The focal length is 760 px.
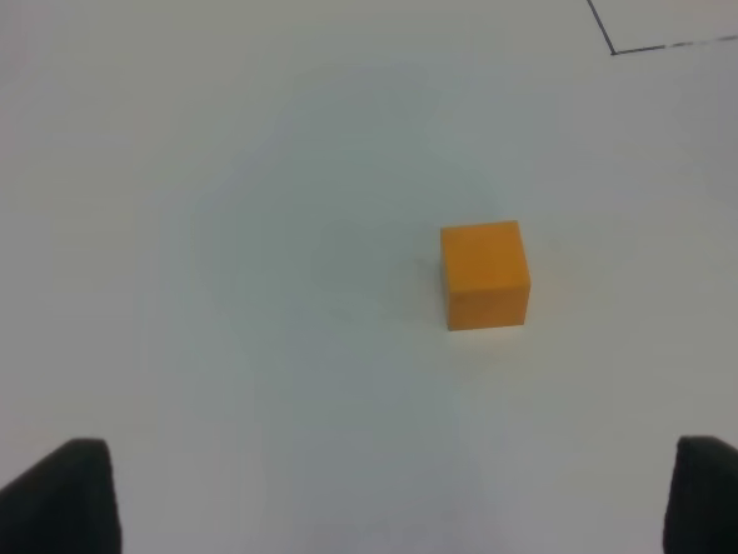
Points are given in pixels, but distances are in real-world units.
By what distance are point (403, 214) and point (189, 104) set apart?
0.17m

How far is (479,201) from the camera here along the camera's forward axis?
17.05 inches

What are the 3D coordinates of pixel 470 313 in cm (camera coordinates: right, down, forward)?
(5.0, 1.8, 37.3)

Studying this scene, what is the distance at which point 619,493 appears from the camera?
1.099 ft

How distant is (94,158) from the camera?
476mm

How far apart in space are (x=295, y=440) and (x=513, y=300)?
123mm

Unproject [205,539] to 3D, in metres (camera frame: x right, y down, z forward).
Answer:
(-0.071, 0.115, 0.336)

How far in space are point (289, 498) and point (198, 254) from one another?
0.497ft

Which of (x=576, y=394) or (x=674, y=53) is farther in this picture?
(x=674, y=53)

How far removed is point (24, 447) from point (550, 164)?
0.32 metres

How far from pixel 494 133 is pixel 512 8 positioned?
0.12m

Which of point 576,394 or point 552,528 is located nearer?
point 552,528

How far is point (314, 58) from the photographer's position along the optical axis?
51.5 cm

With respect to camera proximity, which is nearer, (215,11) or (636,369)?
(636,369)

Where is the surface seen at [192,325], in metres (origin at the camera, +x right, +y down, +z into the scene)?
(-0.093, 0.026, 0.400)

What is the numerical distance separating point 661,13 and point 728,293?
0.739 ft

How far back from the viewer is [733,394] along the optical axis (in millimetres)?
356

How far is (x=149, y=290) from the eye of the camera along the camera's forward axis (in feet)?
1.36

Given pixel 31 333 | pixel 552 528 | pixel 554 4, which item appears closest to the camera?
pixel 552 528

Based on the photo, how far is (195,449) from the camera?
361mm

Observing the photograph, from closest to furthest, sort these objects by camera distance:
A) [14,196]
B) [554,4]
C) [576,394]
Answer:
[576,394] < [14,196] < [554,4]

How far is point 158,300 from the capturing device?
1.349 ft

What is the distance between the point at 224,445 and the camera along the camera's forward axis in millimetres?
361
